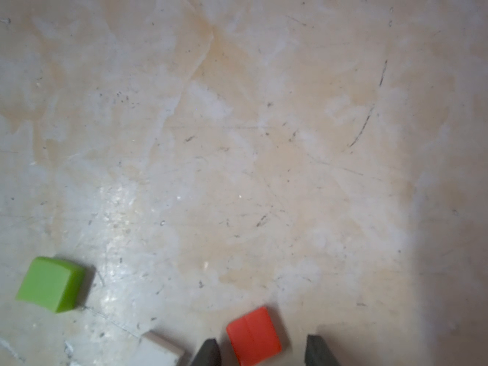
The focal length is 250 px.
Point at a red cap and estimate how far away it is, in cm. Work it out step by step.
Pixel: (254, 338)
Edges: (232, 347), (275, 329)
Span in the image = sqrt((275 - 232)**2 + (347 - 329)**2) = 47 px
Actual span ~ 1.8 cm
Depth = focal length * actual span / span in the image = 250 * 1.8 / 47 = 9.6 cm
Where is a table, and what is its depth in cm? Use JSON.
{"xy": [288, 153], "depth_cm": 11.6}
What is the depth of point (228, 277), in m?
0.106
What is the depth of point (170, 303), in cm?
10.4
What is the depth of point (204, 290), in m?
0.105
